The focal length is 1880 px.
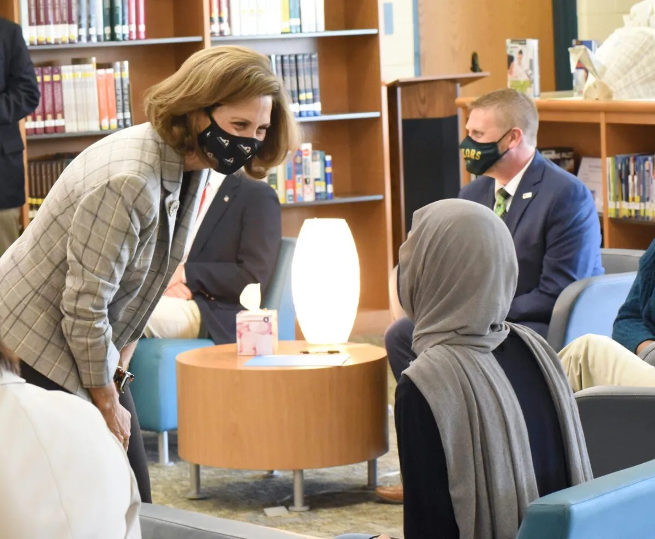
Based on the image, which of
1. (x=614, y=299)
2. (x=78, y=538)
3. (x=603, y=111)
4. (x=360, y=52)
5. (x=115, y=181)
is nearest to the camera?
(x=78, y=538)

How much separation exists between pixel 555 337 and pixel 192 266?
1.64 m

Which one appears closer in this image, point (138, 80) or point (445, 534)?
point (445, 534)

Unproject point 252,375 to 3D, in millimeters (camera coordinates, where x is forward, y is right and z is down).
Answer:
(5689, -227, 319)

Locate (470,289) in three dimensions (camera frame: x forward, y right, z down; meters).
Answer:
(3.13, 0.24, 0.03)

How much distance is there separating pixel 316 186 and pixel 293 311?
3.20 metres

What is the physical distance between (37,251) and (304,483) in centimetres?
294

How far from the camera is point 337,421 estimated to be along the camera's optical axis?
18.9 feet

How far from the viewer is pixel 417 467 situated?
2966mm

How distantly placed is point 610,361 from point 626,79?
439 cm

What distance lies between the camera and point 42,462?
1.97 meters

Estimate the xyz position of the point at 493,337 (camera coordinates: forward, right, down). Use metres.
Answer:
(3.16, 0.28, 0.11)

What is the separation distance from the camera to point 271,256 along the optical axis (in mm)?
7066

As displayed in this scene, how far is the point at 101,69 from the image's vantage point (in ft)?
31.4

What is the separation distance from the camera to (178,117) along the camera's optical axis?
382cm

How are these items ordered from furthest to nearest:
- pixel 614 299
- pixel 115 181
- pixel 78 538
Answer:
1. pixel 614 299
2. pixel 115 181
3. pixel 78 538

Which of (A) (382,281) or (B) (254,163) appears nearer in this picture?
(B) (254,163)

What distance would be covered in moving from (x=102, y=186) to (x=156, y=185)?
0.52 ft

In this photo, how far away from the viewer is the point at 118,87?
31.3ft

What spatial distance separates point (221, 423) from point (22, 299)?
2183mm

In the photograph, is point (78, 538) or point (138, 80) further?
point (138, 80)

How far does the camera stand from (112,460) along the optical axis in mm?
2105

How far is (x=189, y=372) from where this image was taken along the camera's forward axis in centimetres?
592
